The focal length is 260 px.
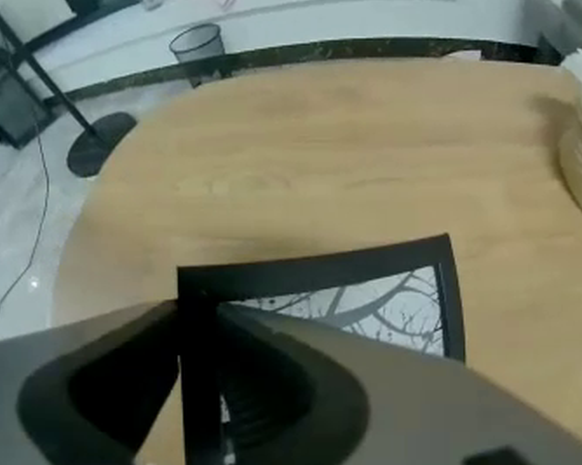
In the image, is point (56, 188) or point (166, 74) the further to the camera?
point (166, 74)

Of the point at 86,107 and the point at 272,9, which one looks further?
the point at 86,107

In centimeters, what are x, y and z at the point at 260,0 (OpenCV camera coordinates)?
(-5.2, -87.2, 77.9)

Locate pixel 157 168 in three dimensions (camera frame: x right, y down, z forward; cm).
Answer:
(-17.2, -8.2, 30.7)

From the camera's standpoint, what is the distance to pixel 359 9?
82.3cm

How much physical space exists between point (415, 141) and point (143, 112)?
1.21m

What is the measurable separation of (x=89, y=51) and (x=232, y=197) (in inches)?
56.81

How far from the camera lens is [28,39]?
81.6 centimetres

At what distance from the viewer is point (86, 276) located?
25.0cm

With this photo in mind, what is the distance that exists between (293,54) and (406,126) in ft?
3.17

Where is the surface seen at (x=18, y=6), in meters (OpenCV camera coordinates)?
(-1.489, -1.300, 0.604)

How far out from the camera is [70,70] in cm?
97.4

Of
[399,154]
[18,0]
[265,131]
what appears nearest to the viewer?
[399,154]

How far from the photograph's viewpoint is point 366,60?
40.50 inches

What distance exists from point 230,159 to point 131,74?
1309 mm

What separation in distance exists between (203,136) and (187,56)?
0.81 meters

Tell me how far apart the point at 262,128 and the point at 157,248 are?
19.5cm

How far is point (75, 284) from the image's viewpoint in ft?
0.80

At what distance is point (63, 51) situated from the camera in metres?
0.87

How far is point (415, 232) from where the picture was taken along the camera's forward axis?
0.824 feet

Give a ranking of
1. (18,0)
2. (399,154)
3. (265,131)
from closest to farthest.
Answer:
(399,154), (265,131), (18,0)

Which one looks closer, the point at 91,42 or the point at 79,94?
the point at 91,42

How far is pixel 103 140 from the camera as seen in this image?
35.93 inches
